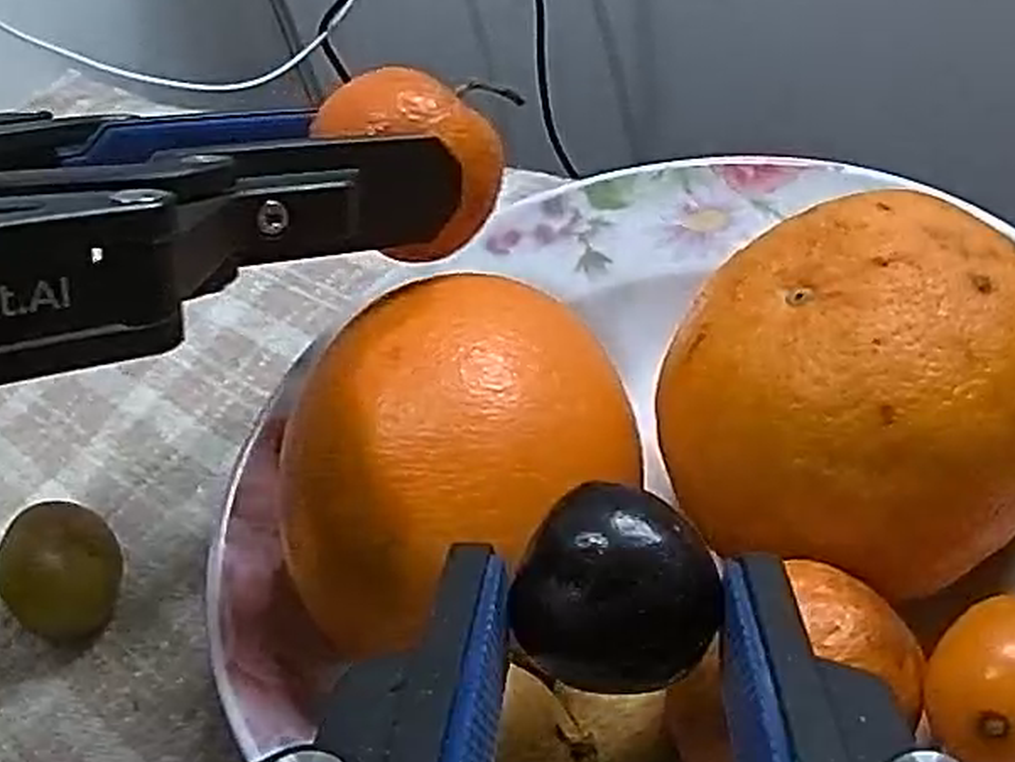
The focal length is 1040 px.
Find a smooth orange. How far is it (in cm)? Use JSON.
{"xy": [458, 450], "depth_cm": 15.5}
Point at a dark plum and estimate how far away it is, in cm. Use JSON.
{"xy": [615, 585], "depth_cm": 11.5}
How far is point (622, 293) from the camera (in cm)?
23.9
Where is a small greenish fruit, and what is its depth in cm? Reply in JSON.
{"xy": [58, 568], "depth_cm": 20.6}
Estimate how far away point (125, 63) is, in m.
0.518
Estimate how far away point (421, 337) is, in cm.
16.9
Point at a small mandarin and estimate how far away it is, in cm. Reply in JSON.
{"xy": [848, 619], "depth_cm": 13.7}
